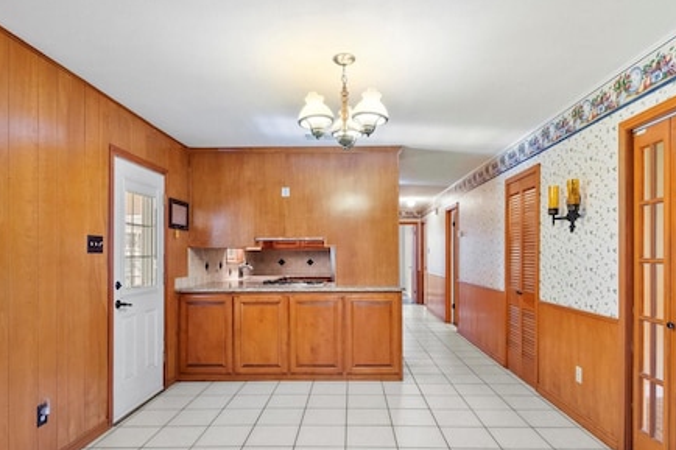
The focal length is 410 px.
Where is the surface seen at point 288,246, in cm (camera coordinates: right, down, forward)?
(-57, 28, 482)

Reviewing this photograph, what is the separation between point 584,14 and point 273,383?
379 cm

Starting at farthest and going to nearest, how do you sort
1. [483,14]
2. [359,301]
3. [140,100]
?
[359,301]
[140,100]
[483,14]

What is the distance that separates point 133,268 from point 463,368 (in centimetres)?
354

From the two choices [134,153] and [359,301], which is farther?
[359,301]

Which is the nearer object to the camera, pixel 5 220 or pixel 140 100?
pixel 5 220

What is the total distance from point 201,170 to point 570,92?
3.60m

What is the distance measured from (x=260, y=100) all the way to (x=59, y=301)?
6.33 ft

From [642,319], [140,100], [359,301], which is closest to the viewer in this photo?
[642,319]

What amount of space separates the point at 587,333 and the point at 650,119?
150cm

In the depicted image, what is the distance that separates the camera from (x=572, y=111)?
10.9 ft

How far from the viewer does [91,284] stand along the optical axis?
286cm

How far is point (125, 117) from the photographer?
3425 millimetres

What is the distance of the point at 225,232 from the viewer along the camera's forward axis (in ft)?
15.2

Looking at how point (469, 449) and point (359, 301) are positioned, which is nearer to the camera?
point (469, 449)

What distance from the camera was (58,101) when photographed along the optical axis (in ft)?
8.70

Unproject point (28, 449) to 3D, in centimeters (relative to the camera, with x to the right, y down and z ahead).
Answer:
(-174, 127, 223)

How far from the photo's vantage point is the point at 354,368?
413 centimetres

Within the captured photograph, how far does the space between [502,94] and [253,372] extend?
3.41 meters

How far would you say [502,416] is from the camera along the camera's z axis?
313cm

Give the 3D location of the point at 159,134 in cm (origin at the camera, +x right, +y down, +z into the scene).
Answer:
(-168, -83, 401)

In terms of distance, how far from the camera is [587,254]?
3018 millimetres

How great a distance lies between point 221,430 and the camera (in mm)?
2937
